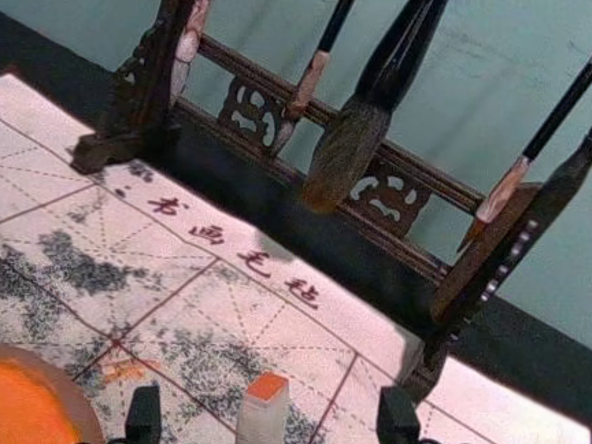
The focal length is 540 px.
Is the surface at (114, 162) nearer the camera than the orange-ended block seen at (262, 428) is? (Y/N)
N

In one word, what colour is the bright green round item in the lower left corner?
Orange

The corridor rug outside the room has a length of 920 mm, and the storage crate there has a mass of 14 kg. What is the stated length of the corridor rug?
The corridor rug is stated to have a length of 920 mm.

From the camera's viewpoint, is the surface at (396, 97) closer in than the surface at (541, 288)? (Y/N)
Y

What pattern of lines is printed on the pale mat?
The mat bears a grid of solid lines with dashed guide lines inside the squares.

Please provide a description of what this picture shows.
The picture shows calligraphy brushes hanging from a dark carved wooden stand above an ink-stained mat with Chinese characters, with a small pale block and a round orange item near the bottom edge.

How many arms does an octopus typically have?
An octopus typically has eight arms.

